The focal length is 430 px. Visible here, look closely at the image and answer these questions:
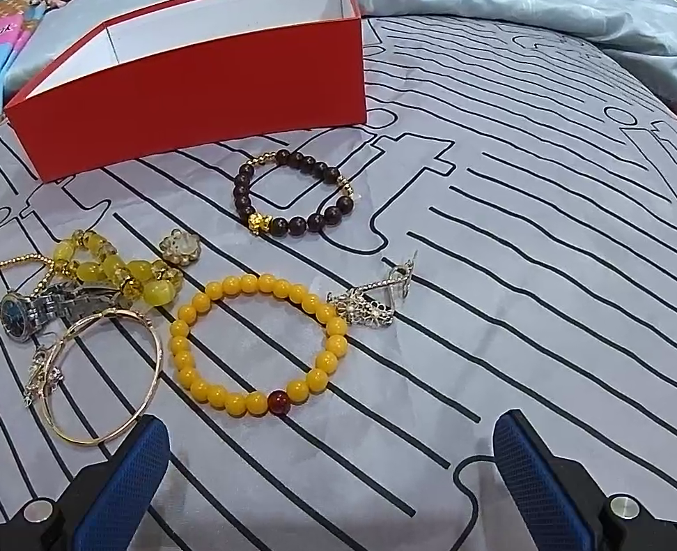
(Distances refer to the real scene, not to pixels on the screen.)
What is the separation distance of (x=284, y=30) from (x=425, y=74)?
0.416 feet

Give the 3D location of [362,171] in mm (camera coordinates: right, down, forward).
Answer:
(12, -52, 212)

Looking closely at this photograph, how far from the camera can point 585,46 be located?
0.355 metres

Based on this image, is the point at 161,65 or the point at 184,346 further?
the point at 161,65

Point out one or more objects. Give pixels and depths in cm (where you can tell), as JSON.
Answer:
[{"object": "red box", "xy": [198, 72], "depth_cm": 20.5}, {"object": "yellow bead bracelet", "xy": [261, 344]}]

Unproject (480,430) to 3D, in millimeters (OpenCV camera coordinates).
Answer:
(46, 49, 127)

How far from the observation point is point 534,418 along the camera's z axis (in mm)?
127

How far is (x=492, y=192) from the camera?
0.196 m

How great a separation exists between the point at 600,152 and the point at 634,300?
108mm

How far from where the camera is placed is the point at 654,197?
0.613 ft

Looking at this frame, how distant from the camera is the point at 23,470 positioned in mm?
124

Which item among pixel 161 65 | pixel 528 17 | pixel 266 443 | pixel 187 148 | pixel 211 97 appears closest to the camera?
pixel 266 443

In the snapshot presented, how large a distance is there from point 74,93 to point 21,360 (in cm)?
15.2

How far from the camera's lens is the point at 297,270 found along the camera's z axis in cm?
17.6

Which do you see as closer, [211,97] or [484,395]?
[484,395]

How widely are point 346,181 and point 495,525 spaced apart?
15.7cm

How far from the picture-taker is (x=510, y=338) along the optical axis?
147mm

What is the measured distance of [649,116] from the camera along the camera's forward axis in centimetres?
24.5
